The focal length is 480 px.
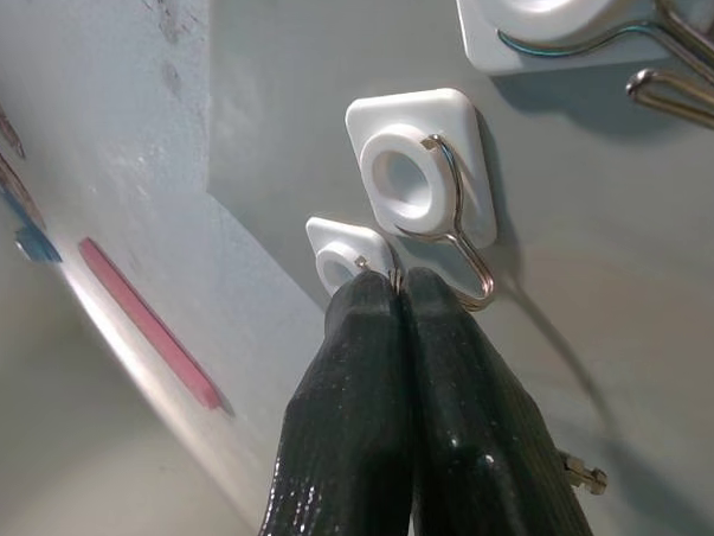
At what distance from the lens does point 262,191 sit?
8.08 inches

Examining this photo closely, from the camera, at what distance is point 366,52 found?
0.122m

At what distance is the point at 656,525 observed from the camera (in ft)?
0.461

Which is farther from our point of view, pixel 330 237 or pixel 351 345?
pixel 330 237

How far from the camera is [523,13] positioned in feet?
0.259

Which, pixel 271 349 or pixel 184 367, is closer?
pixel 271 349

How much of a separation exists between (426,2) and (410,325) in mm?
69

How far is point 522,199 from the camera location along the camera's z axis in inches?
4.41

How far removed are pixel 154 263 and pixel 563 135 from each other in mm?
391

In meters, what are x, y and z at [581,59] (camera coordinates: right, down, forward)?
(0.039, -0.036, 0.082)

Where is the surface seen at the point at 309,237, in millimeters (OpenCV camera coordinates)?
(-18, -11, 182)

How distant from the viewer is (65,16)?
0.891 ft

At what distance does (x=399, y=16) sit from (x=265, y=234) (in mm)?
137

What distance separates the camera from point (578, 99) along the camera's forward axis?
0.089 m

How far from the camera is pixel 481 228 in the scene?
0.407ft

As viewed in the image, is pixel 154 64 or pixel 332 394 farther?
pixel 154 64

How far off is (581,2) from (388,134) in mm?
54
